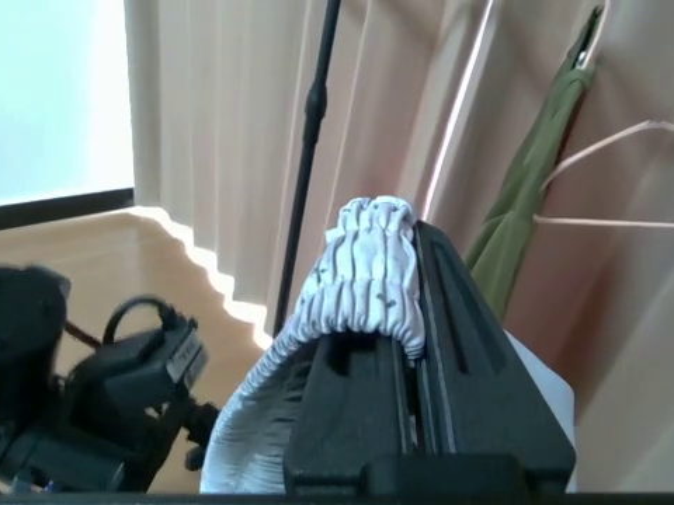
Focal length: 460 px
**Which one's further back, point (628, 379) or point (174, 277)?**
point (174, 277)

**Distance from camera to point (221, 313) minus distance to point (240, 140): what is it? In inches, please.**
about 14.3 inches

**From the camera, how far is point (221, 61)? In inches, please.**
about 37.3 inches

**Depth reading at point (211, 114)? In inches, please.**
about 41.0 inches

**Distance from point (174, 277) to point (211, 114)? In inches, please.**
about 25.2 inches

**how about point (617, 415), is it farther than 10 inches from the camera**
yes

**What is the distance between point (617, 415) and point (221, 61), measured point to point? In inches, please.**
about 37.2 inches

